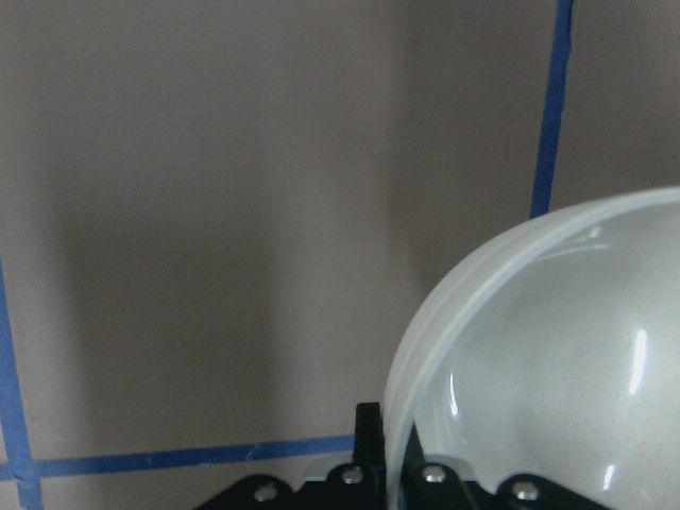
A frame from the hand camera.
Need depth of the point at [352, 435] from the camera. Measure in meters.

About 0.255 m from the camera.

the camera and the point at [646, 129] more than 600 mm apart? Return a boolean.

false

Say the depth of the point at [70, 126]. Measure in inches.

I'd say 7.7 in.

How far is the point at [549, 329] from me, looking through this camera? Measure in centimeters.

Around 19.6 cm.

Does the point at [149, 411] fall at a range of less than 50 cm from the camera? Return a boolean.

true

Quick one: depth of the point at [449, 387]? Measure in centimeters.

About 19.3 cm.

